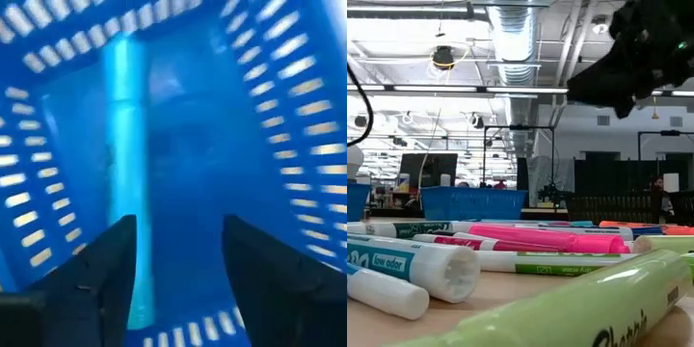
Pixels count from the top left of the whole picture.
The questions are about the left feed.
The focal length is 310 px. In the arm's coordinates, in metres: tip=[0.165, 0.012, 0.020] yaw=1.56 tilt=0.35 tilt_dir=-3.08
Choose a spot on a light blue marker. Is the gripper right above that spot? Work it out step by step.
Light blue marker: pixel (123, 135)
Where the gripper would land: (177, 217)
Gap right in the picture ≈ -0.023 m
Gap up in the picture ≈ 0.036 m
Picture right, in the arm's axes = (cos(yaw), sin(yaw)) = (cos(1.56), sin(1.56)) = (0.011, 1.000)
Picture up, in the arm's axes = (-sin(yaw), cos(yaw)) = (-1.000, 0.011)
Move = gap right × picture right + gap up × picture up = -0.023 × (0.011, 1.000) + 0.036 × (-1.000, 0.011) = (-0.036, -0.023) m
Goal = tip + move = (0.165, 0.012) + (-0.036, -0.023) = (0.129, -0.011) m
Distance to move = √((-0.036)² + (-0.023)²) = 0.043 m
Lined up (within 0.02 m)? 0.043 ≥ 0.02, so no
